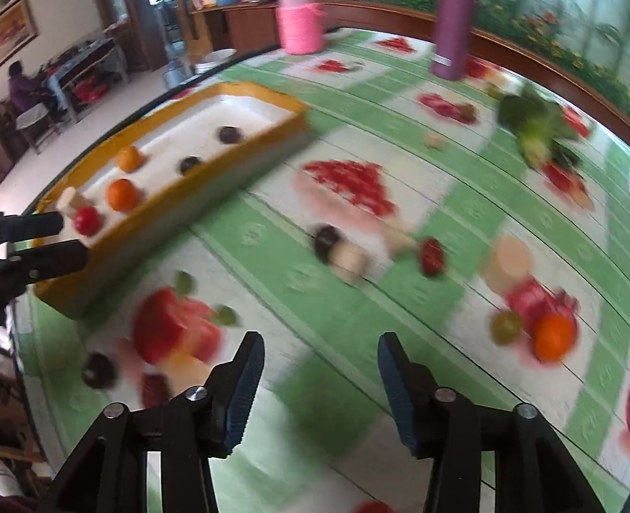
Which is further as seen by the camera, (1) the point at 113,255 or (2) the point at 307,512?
(1) the point at 113,255

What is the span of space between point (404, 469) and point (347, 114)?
0.34m

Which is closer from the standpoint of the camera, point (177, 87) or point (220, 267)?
point (220, 267)

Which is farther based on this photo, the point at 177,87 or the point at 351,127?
the point at 177,87

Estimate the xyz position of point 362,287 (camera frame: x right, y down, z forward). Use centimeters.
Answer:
(3.2, 2.1, 19.4)

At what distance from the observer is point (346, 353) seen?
17.0cm

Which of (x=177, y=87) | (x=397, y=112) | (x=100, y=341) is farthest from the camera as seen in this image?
(x=177, y=87)

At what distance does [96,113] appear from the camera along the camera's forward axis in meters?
2.25

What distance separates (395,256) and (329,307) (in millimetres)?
57

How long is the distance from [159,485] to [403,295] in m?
0.21

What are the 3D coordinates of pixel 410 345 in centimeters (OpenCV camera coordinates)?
(6.1, 5.6, 17.0)

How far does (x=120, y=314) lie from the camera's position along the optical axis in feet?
0.62

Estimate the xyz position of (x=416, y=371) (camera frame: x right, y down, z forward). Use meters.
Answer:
(0.033, 0.037, 0.084)

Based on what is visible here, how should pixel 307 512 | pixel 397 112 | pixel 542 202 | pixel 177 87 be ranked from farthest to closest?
pixel 177 87
pixel 397 112
pixel 542 202
pixel 307 512

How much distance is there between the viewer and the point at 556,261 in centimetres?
19.2

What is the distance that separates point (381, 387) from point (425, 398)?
9.4 centimetres

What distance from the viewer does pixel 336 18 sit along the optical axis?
106.2cm

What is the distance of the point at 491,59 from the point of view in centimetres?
77.2

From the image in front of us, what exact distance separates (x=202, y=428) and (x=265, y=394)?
10.1cm

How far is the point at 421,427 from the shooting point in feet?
0.21

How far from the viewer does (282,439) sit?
0.14m

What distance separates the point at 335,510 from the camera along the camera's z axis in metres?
0.12

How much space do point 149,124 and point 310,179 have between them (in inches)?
9.28
